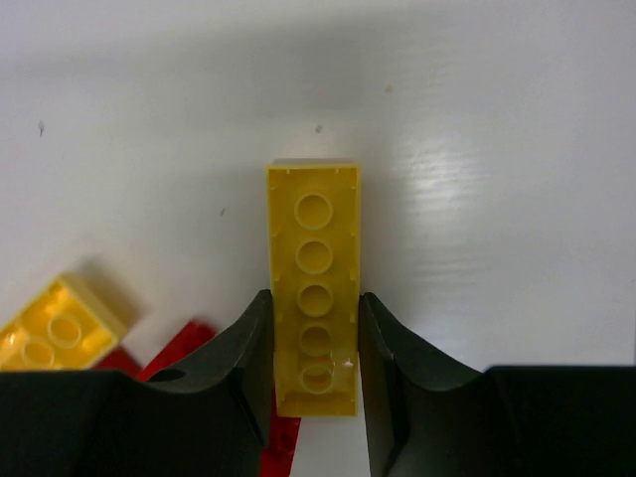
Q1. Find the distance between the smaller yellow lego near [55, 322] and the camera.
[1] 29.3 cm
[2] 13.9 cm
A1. 2

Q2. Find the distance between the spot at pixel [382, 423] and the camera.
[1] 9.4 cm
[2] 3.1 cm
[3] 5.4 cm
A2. 1

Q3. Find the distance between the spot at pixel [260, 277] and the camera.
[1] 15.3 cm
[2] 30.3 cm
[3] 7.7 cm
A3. 1

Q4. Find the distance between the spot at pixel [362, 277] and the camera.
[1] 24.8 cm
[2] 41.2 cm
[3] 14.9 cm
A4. 3

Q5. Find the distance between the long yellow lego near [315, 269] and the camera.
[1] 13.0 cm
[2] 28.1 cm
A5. 1

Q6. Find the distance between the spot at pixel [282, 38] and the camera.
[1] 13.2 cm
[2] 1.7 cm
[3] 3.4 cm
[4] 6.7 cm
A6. 1

